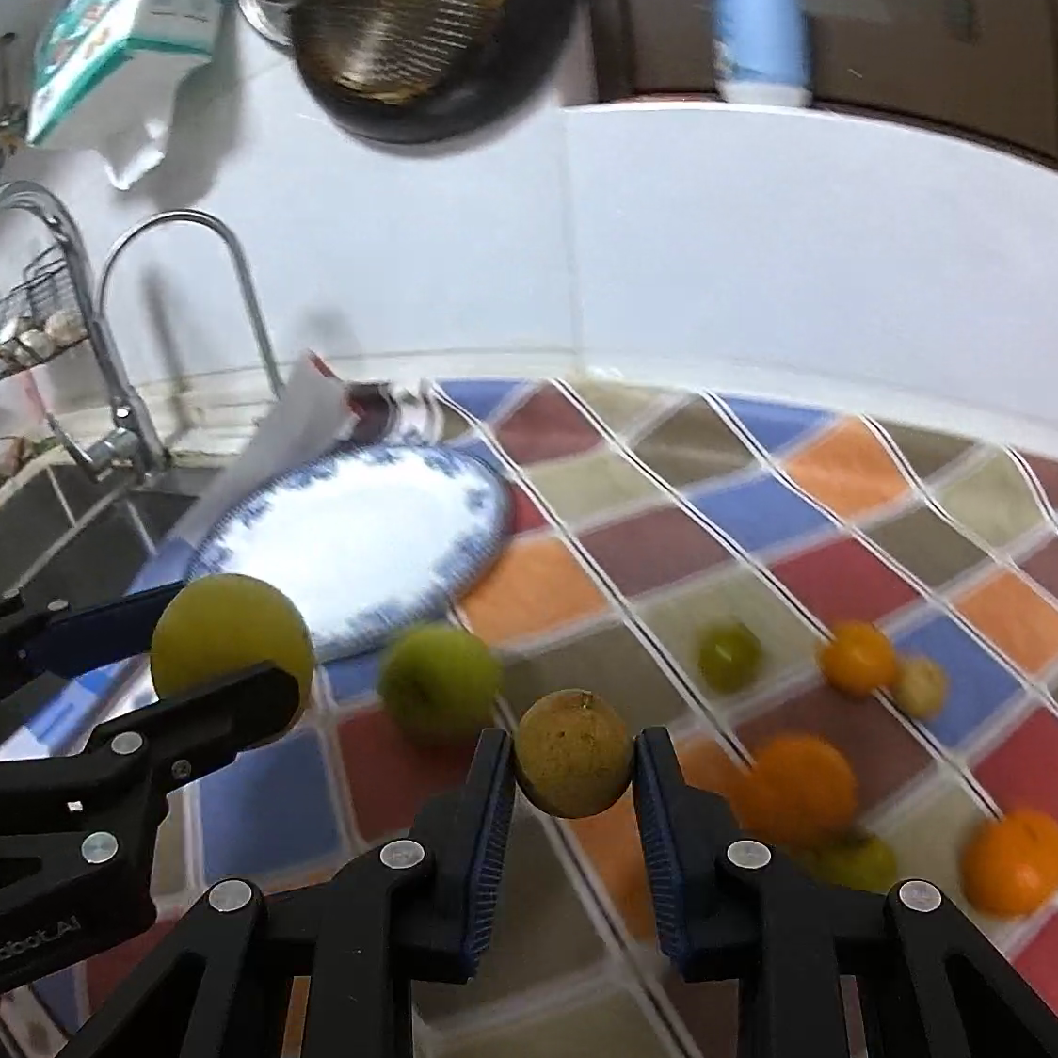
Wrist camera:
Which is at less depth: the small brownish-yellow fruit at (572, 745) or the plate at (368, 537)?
Pretty sure it's the small brownish-yellow fruit.
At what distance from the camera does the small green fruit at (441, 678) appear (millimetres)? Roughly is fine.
Around 208 mm.
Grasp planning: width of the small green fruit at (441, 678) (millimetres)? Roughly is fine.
Probably around 45 mm.
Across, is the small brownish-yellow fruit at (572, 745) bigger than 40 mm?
Nope
